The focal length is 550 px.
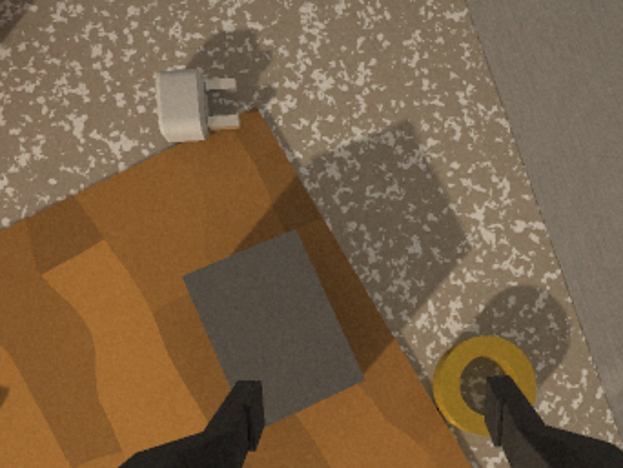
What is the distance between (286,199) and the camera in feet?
1.06

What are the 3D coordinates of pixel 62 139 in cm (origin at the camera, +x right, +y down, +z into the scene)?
(-13.6, -5.0, 33.7)

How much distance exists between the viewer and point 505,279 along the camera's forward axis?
0.31 m

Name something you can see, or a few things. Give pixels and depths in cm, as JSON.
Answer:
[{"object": "plug", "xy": [190, 104], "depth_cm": 31.8}, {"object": "block", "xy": [274, 325], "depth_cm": 26.3}]

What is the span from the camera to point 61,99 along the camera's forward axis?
0.34m

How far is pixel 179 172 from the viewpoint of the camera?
0.33 metres

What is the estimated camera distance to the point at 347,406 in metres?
0.29

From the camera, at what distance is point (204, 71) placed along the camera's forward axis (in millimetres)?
348

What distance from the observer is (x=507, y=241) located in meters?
0.32

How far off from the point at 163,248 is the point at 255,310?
0.08 metres

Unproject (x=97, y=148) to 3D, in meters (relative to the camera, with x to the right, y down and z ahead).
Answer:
(-0.118, -0.045, 0.336)

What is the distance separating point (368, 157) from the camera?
1.096 ft
